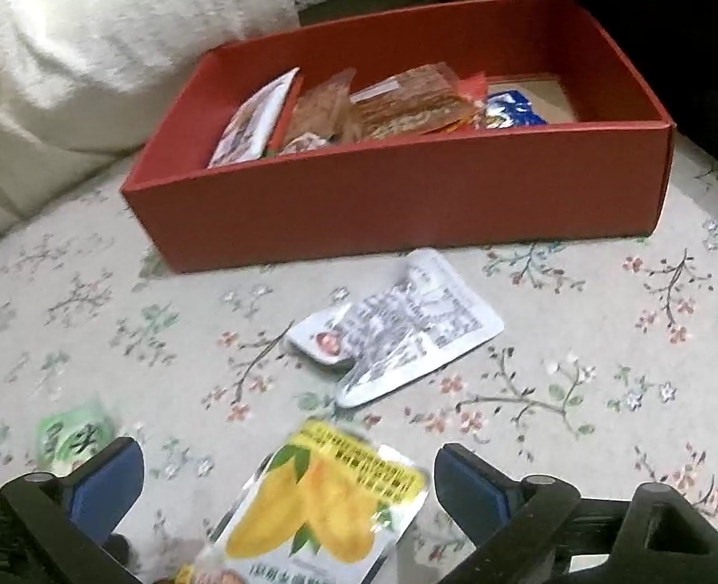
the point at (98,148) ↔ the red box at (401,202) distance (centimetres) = 28.8
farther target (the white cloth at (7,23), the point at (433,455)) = white cloth at (7,23)
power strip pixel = Not found
